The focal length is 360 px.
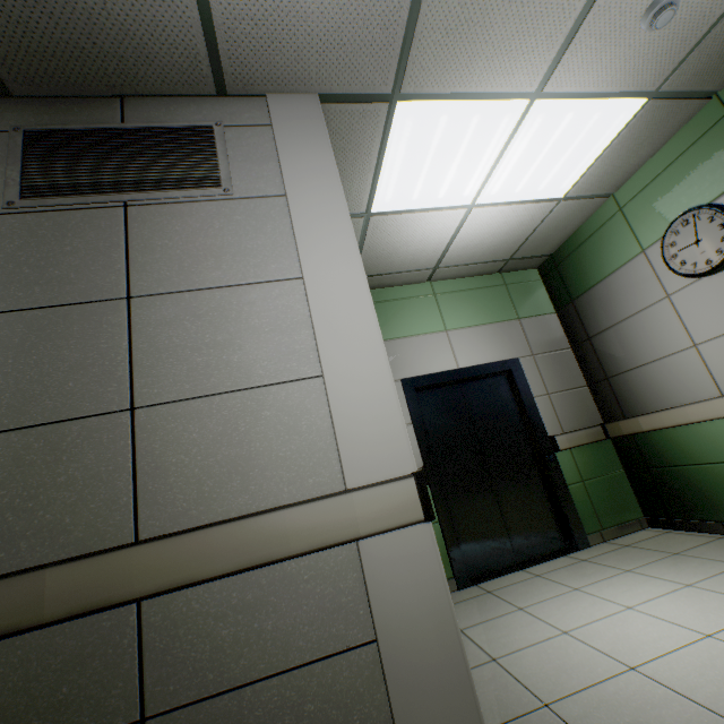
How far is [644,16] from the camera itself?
2080 mm

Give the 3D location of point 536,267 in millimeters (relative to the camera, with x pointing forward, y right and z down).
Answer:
(4875, 2354, -1272)

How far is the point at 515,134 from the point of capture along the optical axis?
2.70 meters

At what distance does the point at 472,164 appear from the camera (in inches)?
113

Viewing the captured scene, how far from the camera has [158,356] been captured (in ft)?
4.82

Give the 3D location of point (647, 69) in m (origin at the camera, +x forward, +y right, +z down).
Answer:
(2.43, 1.91, -1.96)

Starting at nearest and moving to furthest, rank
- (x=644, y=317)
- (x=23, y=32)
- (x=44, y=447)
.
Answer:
(x=44, y=447) < (x=23, y=32) < (x=644, y=317)

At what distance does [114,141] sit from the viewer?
1.79 meters

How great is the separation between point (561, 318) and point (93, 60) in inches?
192

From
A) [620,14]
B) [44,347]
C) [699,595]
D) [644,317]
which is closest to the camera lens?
[44,347]

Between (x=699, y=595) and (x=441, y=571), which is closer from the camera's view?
(x=441, y=571)

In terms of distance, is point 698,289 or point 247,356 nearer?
point 247,356

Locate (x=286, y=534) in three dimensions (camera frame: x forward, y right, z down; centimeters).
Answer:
(128, -27, 61)

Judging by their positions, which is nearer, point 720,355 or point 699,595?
point 699,595

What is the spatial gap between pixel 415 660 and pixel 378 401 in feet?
2.97

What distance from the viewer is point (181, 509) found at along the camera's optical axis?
1.30 m

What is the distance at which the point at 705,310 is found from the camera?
3070mm

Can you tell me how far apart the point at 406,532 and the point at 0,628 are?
1.29 meters

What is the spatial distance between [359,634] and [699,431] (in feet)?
12.1

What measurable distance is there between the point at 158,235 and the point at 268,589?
1547 millimetres

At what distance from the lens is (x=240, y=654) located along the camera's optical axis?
3.89 feet

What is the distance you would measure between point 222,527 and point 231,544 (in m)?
0.07

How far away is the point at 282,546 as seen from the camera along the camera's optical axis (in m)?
1.27
